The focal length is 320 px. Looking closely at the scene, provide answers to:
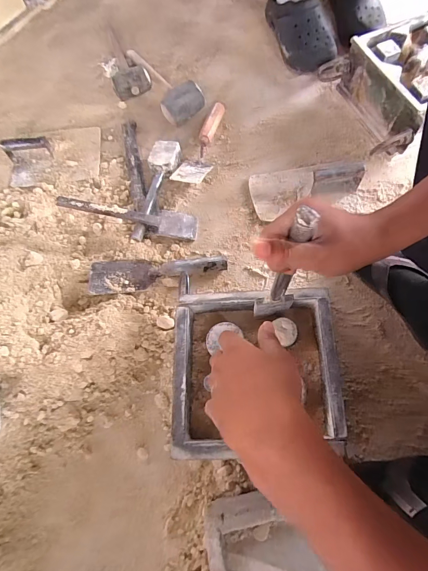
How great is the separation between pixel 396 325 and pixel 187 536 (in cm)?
51.6

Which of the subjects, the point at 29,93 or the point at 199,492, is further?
the point at 29,93

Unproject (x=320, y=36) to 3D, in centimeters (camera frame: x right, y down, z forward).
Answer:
(25.6, -59.7, 76.2)

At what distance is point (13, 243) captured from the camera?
26.28 inches

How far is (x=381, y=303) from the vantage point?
613mm

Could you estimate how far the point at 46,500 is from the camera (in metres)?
0.555

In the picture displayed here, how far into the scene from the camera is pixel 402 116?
639 mm

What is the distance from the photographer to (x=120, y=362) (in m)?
0.601

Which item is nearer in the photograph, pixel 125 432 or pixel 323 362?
pixel 323 362

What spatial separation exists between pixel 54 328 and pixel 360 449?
1.895 ft

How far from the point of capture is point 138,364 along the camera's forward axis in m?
0.610

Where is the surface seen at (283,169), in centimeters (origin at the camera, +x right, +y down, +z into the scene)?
(15.9, -26.2, 72.7)

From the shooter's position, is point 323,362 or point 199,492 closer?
point 323,362

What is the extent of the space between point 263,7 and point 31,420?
3.710 ft

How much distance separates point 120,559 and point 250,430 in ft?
1.610

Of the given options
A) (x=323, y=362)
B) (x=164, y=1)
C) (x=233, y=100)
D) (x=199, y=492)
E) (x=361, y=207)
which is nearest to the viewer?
(x=323, y=362)

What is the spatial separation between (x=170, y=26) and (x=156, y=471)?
1.092 meters

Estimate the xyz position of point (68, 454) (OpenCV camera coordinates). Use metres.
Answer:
(-0.251, 0.294, 0.573)

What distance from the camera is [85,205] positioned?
649 millimetres

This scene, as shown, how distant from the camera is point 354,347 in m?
0.587

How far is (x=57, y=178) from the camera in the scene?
76.4 centimetres

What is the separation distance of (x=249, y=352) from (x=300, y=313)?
294mm

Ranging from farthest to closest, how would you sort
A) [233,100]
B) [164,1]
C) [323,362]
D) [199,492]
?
1. [164,1]
2. [233,100]
3. [199,492]
4. [323,362]
